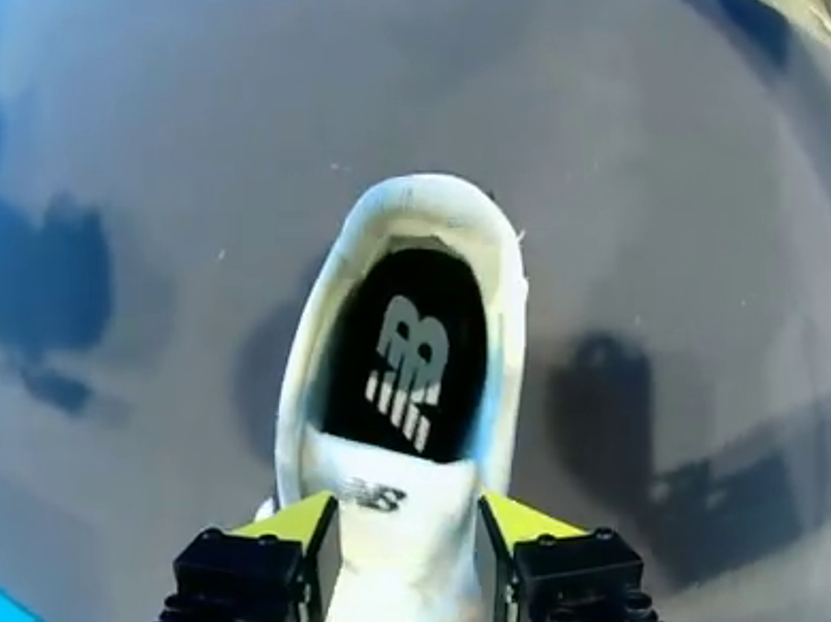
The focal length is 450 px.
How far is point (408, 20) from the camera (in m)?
0.223
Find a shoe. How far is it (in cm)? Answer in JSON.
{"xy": [397, 418], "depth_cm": 18.2}
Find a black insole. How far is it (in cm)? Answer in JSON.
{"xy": [410, 350], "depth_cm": 17.9}
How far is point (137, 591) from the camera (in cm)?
22.4
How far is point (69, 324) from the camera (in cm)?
22.6
